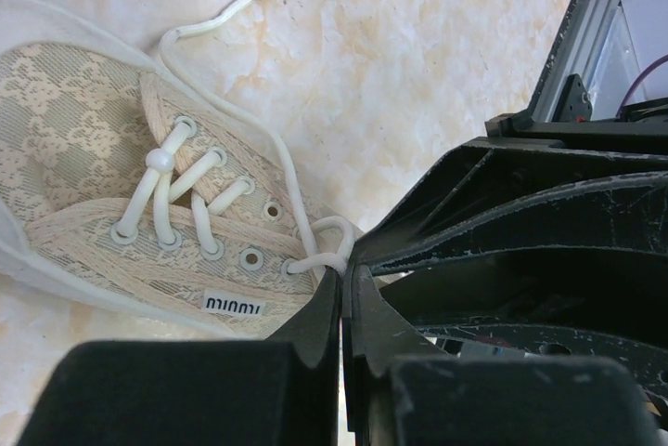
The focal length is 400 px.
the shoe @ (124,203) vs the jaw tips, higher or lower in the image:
higher
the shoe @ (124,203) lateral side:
left
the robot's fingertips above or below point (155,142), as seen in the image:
below
